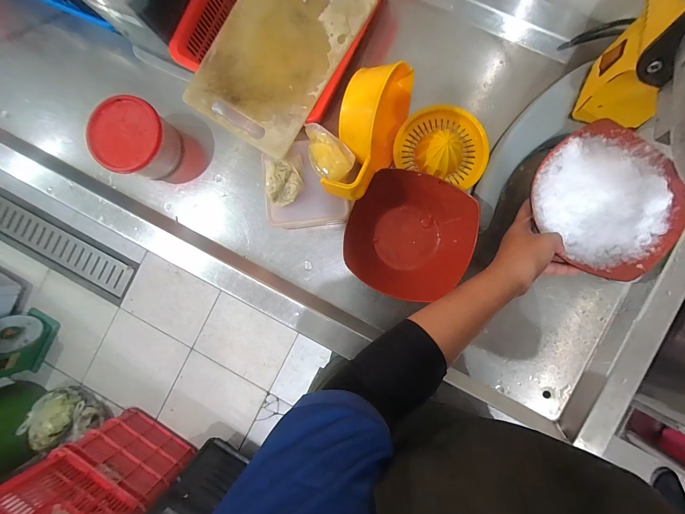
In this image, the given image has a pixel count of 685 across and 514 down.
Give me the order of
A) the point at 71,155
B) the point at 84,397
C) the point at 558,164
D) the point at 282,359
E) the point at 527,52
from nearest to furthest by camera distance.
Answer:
1. the point at 558,164
2. the point at 527,52
3. the point at 71,155
4. the point at 282,359
5. the point at 84,397

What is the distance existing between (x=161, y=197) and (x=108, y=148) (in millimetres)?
94

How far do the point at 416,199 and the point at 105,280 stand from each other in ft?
6.077

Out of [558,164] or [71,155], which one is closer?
[558,164]

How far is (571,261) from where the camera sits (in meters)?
0.357

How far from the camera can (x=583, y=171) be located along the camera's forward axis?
353 millimetres

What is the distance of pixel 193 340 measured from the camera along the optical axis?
1489 millimetres

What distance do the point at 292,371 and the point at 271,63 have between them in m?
1.315

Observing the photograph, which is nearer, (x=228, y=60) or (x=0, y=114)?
(x=228, y=60)

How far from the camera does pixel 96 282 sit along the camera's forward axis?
1.575 meters

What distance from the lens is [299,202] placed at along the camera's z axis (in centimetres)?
42.6

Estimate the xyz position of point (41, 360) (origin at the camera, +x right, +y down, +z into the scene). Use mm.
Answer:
(-1815, 625, 1799)

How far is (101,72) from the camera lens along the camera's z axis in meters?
0.547

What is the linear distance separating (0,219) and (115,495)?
1.515 m

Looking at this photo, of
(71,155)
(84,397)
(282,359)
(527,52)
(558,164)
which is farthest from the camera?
(84,397)

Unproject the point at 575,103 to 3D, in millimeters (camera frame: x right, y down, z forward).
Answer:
(323, -213, 414)

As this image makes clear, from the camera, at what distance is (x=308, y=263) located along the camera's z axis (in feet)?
1.552

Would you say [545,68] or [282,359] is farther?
[282,359]

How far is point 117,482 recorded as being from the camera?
121.8 centimetres

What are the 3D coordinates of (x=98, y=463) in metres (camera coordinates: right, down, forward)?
(-1.034, 0.876, 1.264)

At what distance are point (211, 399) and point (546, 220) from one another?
1.686 meters

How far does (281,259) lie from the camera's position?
0.479m

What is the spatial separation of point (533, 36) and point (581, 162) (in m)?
0.244
